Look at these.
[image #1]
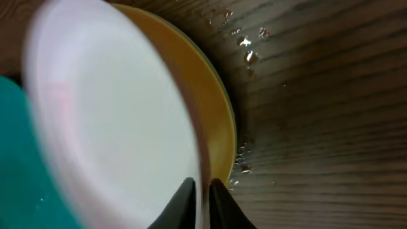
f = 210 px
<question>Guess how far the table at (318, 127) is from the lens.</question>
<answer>Approx. 14.2 cm</answer>
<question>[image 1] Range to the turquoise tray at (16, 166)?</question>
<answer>Approx. 30.2 cm</answer>
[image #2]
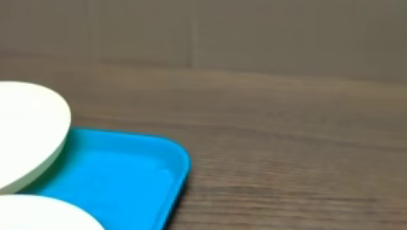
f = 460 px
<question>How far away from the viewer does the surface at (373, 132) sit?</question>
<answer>Approx. 47.8 cm</answer>
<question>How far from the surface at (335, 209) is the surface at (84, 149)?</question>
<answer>Approx. 24.3 cm</answer>
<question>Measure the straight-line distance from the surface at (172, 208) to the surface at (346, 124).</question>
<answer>Approx. 22.2 cm</answer>
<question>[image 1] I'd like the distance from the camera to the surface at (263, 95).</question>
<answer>Approx. 14.7 cm</answer>
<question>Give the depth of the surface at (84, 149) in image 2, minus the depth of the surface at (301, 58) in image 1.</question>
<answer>33.1 cm</answer>
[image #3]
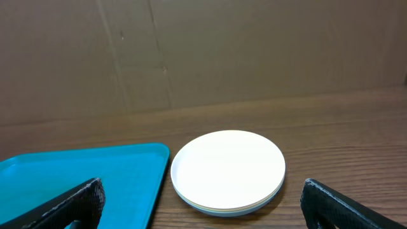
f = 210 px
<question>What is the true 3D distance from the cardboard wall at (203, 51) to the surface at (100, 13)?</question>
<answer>Approx. 29.6 cm</answer>
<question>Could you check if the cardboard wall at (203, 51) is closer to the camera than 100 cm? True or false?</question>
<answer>True</answer>
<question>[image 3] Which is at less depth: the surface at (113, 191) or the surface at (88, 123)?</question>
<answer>The surface at (113, 191)</answer>
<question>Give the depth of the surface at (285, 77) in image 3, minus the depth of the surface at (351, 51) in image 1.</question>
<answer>45.6 cm</answer>
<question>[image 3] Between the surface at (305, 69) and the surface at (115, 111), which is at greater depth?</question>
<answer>The surface at (115, 111)</answer>
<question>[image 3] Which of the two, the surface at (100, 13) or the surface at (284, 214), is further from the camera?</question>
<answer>The surface at (100, 13)</answer>
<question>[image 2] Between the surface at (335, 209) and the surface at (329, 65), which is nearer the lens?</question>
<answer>The surface at (335, 209)</answer>
